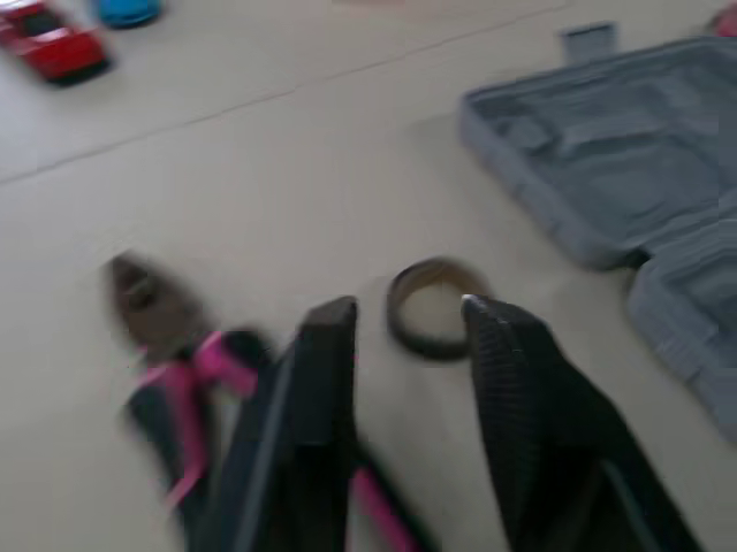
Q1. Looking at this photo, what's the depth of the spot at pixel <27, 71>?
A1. About 28.1 centimeters.

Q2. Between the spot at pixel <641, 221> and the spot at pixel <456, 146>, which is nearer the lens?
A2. The spot at pixel <641, 221> is the nearer one.

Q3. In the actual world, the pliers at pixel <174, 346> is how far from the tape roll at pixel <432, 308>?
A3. 9.5 centimeters

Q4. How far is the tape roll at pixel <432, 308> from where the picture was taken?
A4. The tape roll at pixel <432, 308> sits about 17.8 centimeters away.

